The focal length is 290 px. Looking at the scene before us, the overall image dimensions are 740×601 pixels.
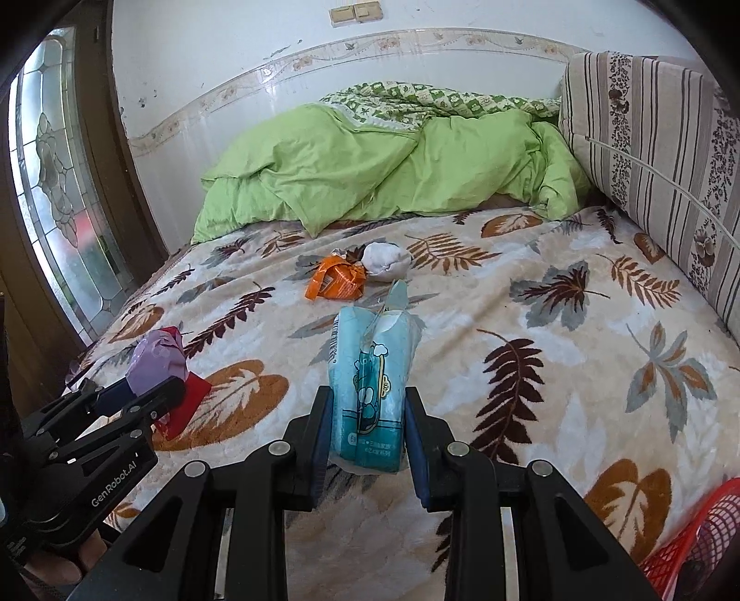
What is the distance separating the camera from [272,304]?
39.6cm

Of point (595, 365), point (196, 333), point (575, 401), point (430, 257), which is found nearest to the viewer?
point (575, 401)

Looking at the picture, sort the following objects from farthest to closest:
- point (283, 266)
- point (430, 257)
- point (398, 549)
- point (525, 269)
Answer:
point (283, 266), point (430, 257), point (525, 269), point (398, 549)

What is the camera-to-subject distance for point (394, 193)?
1.991 feet

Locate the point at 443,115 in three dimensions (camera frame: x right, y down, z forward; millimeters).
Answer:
(227, -592, 648)

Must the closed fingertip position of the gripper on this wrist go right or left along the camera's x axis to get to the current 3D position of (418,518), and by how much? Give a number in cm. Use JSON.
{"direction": "right", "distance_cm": 3.3}

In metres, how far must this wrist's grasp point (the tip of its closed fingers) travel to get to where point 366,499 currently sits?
0.094

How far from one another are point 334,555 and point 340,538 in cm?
1.4

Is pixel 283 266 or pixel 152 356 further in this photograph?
pixel 283 266

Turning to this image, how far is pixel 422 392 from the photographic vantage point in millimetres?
231

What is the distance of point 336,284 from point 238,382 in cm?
17.1

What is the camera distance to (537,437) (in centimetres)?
16.9

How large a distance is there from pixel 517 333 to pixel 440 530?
204mm

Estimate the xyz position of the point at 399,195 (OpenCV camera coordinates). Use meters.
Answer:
(0.079, -0.284, 0.607)

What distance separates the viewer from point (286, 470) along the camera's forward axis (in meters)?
0.073

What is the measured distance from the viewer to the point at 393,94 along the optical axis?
643mm

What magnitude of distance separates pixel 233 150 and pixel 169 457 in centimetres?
82.5

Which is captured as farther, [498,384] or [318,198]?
[318,198]

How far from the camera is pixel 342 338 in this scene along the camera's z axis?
0.130 m

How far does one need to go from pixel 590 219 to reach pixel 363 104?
64.3 cm

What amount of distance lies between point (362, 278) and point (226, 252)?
460 millimetres

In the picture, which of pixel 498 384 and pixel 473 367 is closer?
pixel 498 384

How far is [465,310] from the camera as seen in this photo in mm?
299

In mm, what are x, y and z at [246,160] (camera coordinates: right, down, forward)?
(-309, -412, 608)

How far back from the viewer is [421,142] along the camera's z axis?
1.902ft

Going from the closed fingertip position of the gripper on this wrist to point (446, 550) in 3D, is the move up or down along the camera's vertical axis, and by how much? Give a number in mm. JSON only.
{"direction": "down", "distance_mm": 109}

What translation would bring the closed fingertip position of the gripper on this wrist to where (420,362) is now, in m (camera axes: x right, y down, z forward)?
(0.050, 0.004, 0.130)
